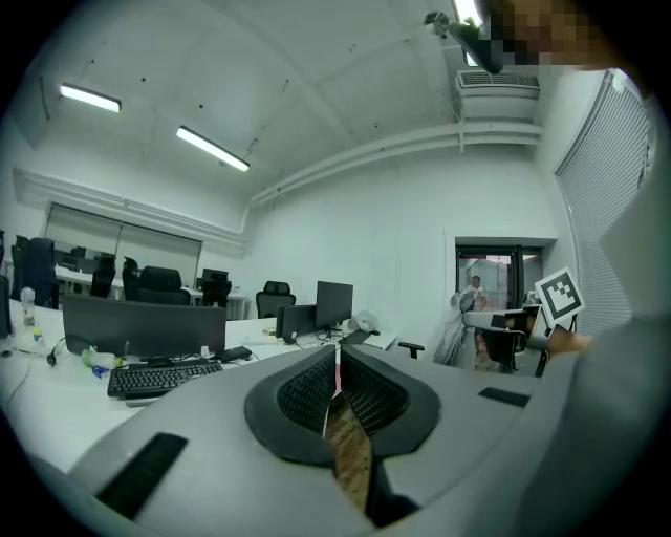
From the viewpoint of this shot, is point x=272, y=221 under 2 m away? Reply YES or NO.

NO

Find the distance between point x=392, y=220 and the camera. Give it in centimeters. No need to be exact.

181 cm

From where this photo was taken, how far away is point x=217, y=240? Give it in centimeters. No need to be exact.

303 cm

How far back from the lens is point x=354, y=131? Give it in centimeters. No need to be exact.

191 cm

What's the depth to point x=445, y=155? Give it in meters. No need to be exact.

1.53 m

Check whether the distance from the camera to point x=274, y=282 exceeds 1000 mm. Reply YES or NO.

YES

